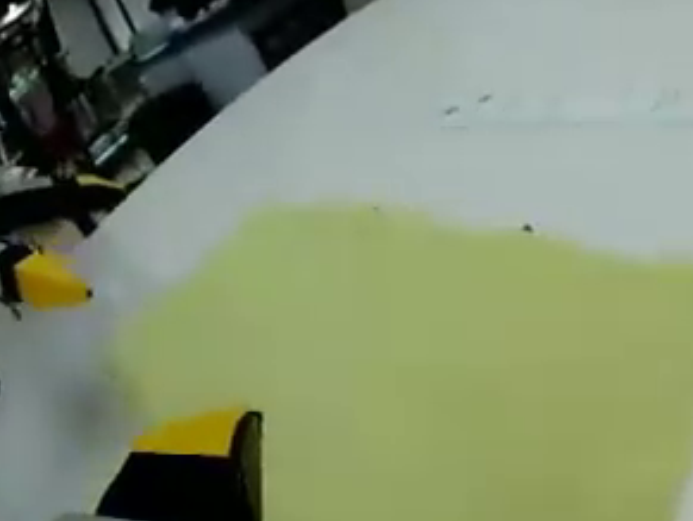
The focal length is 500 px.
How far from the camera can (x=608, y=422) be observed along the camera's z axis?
0.553ft

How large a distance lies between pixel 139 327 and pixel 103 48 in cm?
650.9

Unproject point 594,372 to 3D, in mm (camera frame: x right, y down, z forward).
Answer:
(99, 49, 187)

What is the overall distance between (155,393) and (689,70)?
0.469 meters

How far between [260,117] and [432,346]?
0.504m

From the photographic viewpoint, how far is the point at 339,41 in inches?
31.52

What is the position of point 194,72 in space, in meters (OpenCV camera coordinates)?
(-0.826, -0.907, 2.374)

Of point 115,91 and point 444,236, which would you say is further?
point 115,91

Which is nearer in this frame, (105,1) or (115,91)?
(115,91)

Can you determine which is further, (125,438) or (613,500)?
(125,438)

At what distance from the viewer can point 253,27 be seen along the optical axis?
199.8cm

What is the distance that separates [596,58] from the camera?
1.257 feet

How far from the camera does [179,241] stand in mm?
485

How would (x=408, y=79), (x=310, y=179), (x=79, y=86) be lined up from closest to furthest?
1. (x=310, y=179)
2. (x=408, y=79)
3. (x=79, y=86)

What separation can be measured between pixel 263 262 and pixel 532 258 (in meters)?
0.201

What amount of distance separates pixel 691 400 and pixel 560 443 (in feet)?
0.178

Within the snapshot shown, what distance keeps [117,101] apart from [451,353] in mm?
5443

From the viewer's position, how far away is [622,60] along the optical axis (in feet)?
1.187

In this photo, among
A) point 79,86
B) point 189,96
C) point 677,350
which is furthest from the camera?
point 79,86

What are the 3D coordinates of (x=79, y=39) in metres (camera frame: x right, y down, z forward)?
(-3.571, -2.512, 5.284)

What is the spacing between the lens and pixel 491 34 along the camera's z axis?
0.530m

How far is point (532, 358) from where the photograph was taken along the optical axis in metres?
0.208

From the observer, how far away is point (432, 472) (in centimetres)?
19.6
